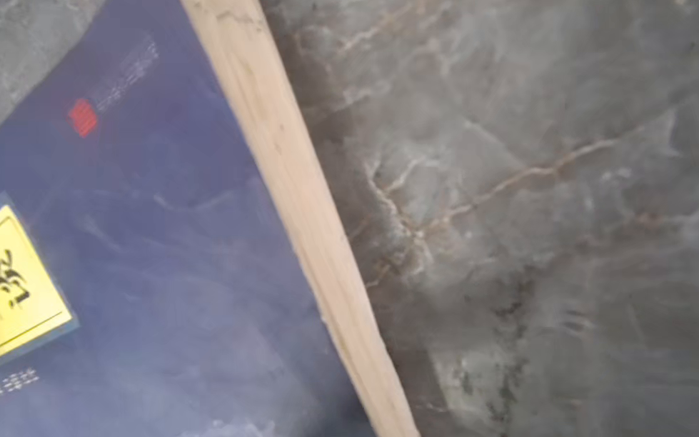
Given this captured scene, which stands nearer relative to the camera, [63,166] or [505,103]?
[505,103]

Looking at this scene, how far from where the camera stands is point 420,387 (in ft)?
0.311

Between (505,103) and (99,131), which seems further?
(99,131)

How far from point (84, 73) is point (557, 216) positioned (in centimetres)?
9.1

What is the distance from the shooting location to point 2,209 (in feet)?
0.417

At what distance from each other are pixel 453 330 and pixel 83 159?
0.083 m

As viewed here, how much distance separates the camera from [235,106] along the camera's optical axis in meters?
0.085

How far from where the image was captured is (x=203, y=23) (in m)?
0.085

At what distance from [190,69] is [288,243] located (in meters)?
0.032

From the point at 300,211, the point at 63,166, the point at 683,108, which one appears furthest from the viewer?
the point at 63,166

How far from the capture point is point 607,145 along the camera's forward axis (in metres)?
0.074

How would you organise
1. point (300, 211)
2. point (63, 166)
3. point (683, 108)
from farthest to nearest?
point (63, 166) → point (300, 211) → point (683, 108)

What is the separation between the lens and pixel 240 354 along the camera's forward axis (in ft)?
0.326

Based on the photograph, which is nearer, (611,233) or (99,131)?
(611,233)

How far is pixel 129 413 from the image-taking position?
0.407 feet

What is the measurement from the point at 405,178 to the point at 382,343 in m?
0.031

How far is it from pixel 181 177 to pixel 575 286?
7.3cm

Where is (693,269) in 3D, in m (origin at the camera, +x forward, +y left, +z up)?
(0.070, -0.052, -0.007)

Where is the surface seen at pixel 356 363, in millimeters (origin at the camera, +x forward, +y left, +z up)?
(89, -2, -26)

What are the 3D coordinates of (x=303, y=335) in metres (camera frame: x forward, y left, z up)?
(0.090, 0.008, -0.021)

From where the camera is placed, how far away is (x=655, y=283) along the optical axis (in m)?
0.072

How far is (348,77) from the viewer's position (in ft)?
0.308

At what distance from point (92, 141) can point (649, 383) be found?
11.3 cm
